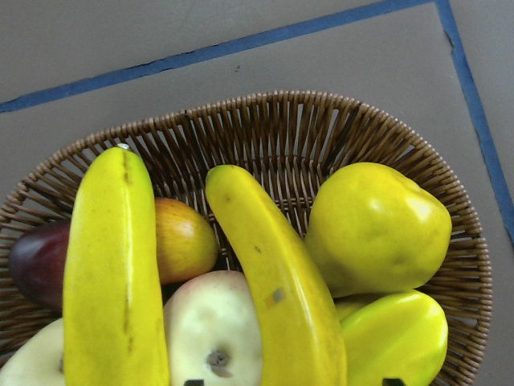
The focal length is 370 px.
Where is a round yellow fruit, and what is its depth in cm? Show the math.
Pixel: (186, 239)
Edges: (186, 204), (188, 279)
Size in the image = sqrt((188 - 186)**2 + (279 - 204)**2) = 75 px
True size ~ 4.5 cm
Distance = focal length * true size / size in the image = 370 * 4.5 / 75 = 22.2 cm
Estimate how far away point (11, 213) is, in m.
0.228
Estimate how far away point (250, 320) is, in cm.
18.4
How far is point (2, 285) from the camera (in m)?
0.232
